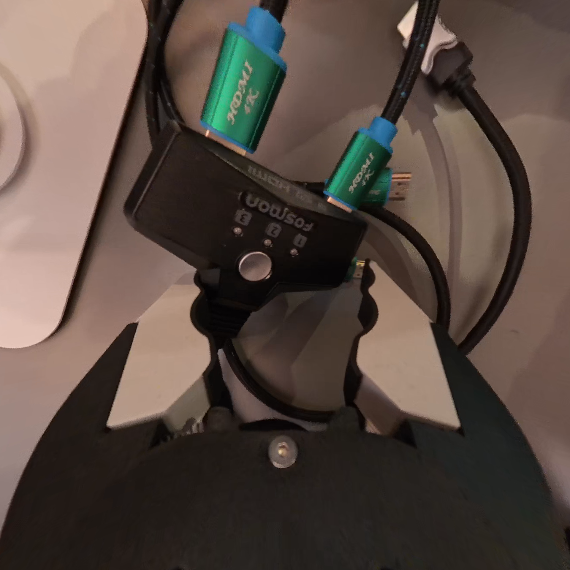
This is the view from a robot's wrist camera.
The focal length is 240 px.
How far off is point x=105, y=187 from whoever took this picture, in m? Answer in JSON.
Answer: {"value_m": 0.147}
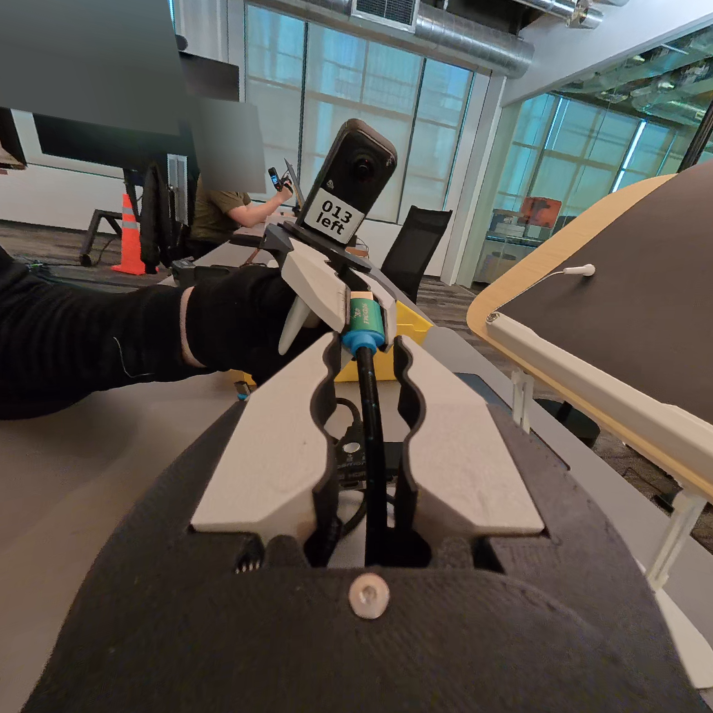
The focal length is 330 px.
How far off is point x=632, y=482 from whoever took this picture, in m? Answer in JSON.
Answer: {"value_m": 1.443}
